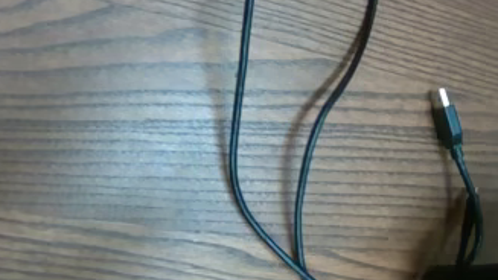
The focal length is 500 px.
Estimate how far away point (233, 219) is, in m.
0.301
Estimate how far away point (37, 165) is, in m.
0.265
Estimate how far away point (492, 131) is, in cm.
35.5
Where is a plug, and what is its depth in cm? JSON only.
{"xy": [443, 108], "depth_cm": 33.5}
